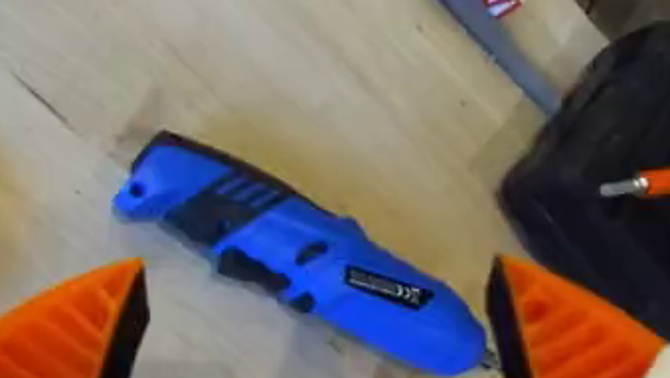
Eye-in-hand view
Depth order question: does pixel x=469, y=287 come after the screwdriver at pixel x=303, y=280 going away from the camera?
Yes.
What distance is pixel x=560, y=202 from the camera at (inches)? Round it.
16 inches.
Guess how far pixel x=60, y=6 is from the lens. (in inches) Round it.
13 inches.
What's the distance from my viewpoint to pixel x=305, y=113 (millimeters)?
396 millimeters.
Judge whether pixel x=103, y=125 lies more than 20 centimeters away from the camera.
Yes.
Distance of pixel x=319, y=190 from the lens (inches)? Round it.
15 inches.
